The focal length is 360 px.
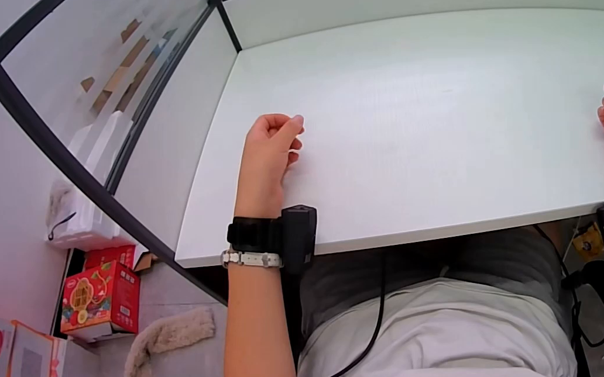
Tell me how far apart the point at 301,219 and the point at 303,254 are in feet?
0.122

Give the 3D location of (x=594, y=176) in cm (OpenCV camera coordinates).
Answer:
(51.7, -3.0, 48.9)

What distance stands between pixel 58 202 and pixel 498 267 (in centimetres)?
171.7

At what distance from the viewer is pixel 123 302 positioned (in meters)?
1.326

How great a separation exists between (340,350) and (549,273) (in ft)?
1.052

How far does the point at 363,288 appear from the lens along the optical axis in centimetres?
46.9

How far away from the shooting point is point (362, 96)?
0.690 metres

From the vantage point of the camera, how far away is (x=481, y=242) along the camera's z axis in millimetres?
476

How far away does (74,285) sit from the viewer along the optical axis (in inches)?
54.41

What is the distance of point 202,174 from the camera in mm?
560

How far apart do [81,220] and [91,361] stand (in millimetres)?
638

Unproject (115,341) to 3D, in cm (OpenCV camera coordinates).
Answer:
(-85.4, 63.9, 133.1)

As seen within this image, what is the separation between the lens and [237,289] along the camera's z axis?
1.194 ft

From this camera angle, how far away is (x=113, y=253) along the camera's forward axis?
162.7 centimetres

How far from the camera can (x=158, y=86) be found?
0.474 meters

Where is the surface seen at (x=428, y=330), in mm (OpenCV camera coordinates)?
(133, 155, 351)

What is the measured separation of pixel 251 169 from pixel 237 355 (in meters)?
0.198

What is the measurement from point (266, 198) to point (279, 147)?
62 millimetres
